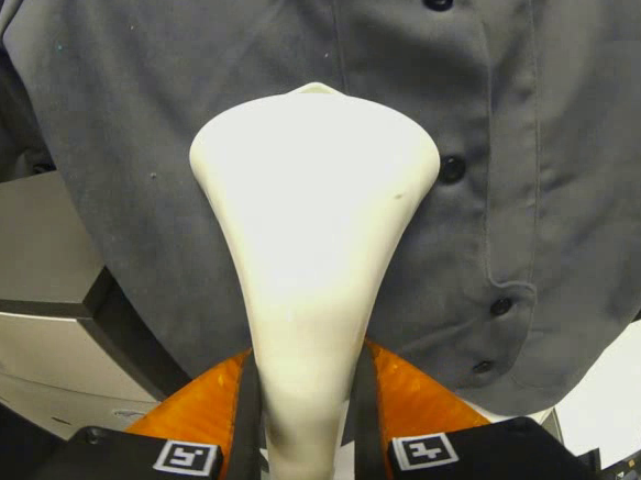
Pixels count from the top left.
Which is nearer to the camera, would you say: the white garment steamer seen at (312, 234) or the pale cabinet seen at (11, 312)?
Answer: The closer one is the white garment steamer.
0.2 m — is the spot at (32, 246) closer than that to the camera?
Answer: no
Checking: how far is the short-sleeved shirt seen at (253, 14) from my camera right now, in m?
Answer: Approximately 0.135 m.
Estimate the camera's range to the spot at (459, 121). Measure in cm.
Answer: The depth is 16.1 cm.
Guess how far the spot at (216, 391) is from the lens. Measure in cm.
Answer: The spot at (216, 391) sits about 10.7 cm away.
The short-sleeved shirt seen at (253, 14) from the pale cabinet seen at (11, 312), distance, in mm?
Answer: Around 300 mm.
